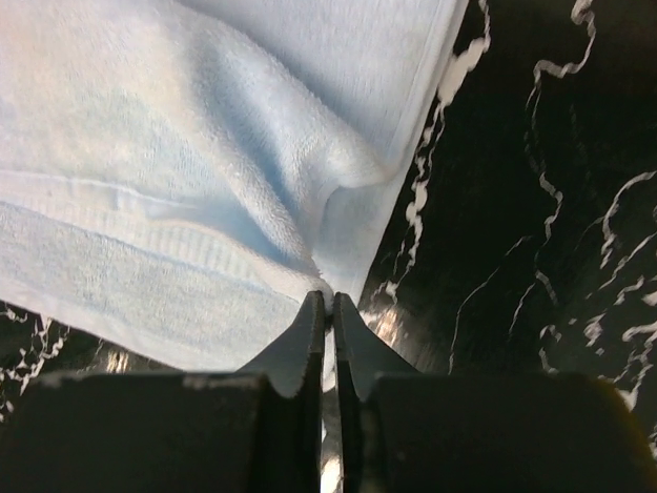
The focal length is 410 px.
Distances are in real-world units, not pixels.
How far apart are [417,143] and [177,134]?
114 millimetres

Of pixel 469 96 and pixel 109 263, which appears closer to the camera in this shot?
pixel 469 96

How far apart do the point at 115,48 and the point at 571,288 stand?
0.24 meters

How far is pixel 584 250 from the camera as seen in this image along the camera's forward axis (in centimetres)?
17.0

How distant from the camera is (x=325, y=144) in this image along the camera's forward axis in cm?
17.3

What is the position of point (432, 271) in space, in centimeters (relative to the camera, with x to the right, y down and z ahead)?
(4.8, 1.2, 18.8)

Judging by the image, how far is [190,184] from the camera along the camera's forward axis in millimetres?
205

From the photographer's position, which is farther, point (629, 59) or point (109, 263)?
point (109, 263)

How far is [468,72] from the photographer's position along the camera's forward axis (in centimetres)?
16.9

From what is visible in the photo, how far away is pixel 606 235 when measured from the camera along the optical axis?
0.546 ft

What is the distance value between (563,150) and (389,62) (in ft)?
0.27

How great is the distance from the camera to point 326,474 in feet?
0.73

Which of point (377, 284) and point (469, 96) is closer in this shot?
point (469, 96)

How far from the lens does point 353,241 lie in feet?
0.64

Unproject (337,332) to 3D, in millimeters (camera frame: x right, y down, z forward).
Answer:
(2, 22, 106)

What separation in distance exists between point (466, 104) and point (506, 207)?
4.7 centimetres

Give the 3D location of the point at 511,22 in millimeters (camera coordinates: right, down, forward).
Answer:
(73, -89, 161)

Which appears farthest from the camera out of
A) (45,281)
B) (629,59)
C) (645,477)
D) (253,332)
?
(45,281)

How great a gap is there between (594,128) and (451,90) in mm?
58

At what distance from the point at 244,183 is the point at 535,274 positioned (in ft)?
0.44

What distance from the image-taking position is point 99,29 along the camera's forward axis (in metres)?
0.20

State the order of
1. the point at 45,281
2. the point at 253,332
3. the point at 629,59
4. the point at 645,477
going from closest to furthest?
the point at 645,477 < the point at 629,59 < the point at 253,332 < the point at 45,281

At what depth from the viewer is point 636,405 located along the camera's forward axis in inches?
6.91
